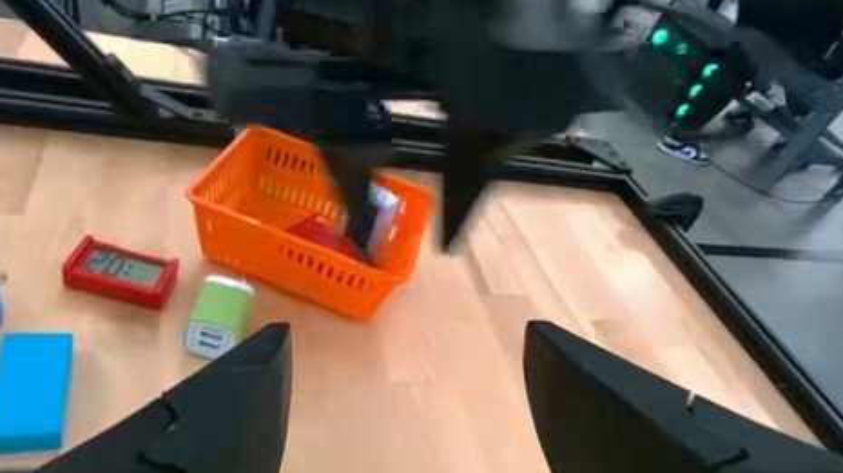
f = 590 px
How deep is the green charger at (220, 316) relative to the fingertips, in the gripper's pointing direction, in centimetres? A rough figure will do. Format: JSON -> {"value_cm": 22}
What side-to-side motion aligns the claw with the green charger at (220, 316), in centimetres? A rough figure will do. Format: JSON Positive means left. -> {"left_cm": 9}
